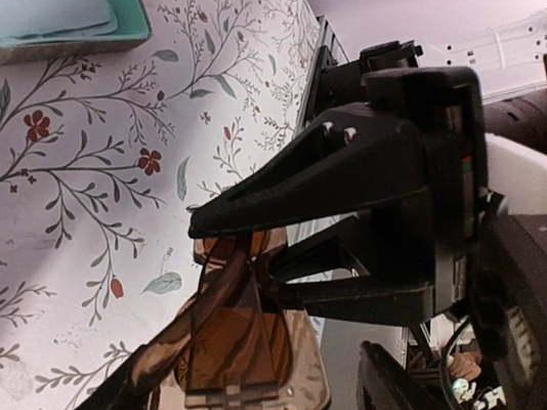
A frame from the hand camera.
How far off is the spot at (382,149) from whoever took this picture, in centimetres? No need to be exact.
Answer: 9
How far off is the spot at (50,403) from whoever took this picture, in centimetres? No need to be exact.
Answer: 12
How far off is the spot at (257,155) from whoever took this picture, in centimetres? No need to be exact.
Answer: 30
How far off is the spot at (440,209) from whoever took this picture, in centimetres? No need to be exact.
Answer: 10
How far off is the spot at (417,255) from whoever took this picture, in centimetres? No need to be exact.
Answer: 12
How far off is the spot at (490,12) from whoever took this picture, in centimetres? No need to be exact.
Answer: 53
